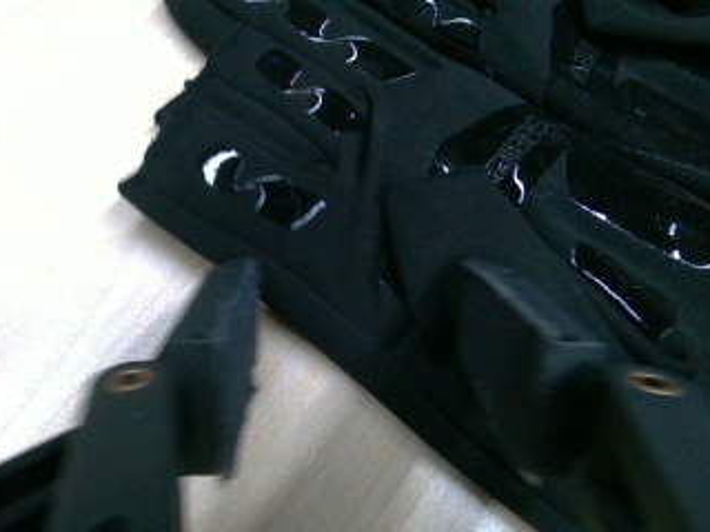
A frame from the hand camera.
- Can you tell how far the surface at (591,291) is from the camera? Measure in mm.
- That's 101 millimetres.
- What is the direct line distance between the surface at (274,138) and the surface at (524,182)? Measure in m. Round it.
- Roughly 0.06 metres in a straight line.
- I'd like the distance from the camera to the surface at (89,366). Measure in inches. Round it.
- Somewhere near 4 inches.
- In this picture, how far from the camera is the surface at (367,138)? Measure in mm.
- It's roughly 118 millimetres from the lens.
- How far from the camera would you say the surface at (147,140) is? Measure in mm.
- About 126 millimetres.
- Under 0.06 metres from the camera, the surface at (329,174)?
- No.
